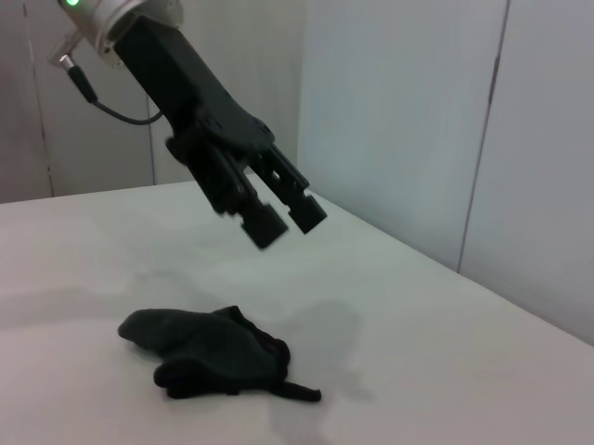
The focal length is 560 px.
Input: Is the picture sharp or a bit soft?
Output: A bit soft and blurry
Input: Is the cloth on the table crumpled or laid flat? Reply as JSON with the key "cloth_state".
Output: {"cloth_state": "crumpled"}
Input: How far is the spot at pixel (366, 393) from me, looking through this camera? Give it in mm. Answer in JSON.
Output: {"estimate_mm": 425}
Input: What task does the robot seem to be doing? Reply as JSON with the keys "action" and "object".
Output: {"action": "picking up or putting down", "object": "dark cloth"}
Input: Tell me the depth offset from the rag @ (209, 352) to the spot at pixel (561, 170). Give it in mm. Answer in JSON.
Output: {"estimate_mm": 101}
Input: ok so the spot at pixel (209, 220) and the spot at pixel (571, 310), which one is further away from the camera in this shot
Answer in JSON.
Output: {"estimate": "spot at pixel (209, 220)"}
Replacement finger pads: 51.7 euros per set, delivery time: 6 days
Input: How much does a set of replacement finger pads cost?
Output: A set of replacement finger pads costs 51.7 euros.
